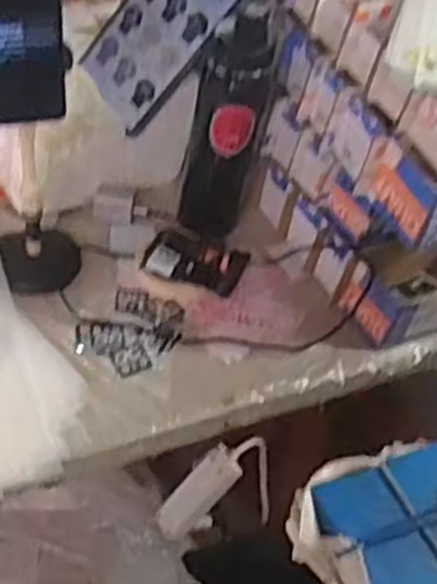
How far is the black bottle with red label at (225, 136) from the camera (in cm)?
95.9
